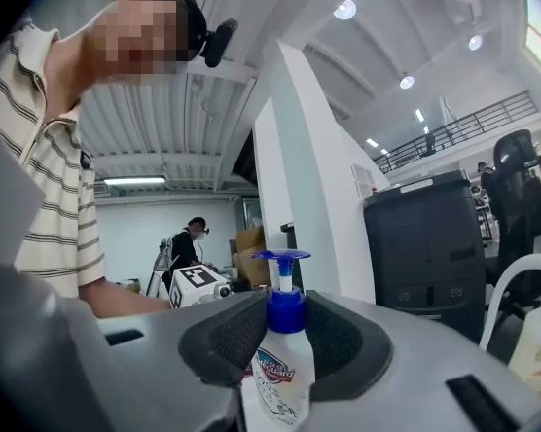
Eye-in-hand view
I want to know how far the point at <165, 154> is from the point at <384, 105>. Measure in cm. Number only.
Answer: 629.1
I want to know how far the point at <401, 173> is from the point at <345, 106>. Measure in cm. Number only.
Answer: 287.6
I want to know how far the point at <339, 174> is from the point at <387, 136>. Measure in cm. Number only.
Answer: 573.2
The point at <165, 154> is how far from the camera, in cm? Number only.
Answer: 218.8
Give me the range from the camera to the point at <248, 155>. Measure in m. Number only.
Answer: 2.450
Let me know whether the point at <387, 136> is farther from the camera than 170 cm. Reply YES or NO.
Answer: YES
